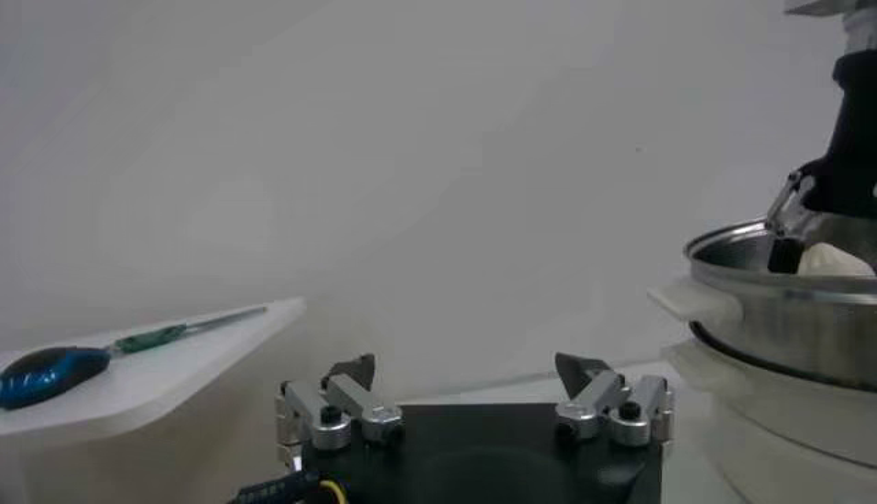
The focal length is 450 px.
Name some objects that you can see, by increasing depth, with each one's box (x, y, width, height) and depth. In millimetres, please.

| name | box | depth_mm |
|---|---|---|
| metal steamer pot | [650, 219, 227, 173] | 281 |
| white shelf board | [0, 299, 304, 152] | 347 |
| blue computer mouse | [0, 346, 111, 64] | 374 |

